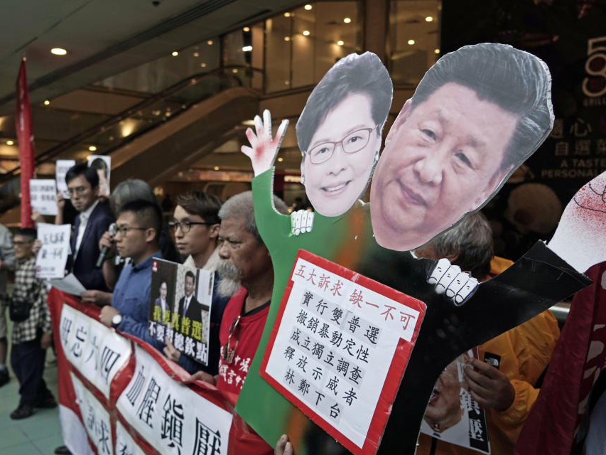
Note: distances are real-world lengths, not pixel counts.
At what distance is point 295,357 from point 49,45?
477 centimetres

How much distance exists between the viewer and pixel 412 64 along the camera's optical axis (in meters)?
9.18

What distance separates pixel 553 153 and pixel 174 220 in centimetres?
335

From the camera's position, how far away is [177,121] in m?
9.72

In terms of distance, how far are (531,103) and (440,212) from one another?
228mm

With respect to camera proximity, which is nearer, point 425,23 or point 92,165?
point 92,165

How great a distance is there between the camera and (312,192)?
3.96ft

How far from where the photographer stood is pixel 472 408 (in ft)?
3.69

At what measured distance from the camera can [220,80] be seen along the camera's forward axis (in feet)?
35.8

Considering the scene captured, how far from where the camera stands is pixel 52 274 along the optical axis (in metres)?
3.00

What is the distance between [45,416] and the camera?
3354 millimetres

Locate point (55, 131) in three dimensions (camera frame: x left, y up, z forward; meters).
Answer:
(6.27, 2.44, 11.90)

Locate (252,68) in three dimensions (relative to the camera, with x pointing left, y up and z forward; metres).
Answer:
(1.32, 4.15, 12.41)

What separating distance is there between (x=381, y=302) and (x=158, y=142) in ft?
29.1

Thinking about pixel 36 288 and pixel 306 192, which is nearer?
pixel 306 192

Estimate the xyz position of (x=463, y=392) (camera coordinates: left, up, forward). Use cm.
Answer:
(-38, -39, 114)

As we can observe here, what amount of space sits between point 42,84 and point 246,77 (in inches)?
250

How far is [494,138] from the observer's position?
0.79m

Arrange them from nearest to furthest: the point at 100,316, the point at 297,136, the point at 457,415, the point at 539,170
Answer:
the point at 457,415, the point at 297,136, the point at 100,316, the point at 539,170

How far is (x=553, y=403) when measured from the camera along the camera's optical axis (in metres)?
0.95

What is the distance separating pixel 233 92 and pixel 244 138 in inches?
49.3

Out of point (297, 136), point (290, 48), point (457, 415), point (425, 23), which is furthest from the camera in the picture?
point (290, 48)

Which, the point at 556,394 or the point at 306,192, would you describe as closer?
the point at 556,394
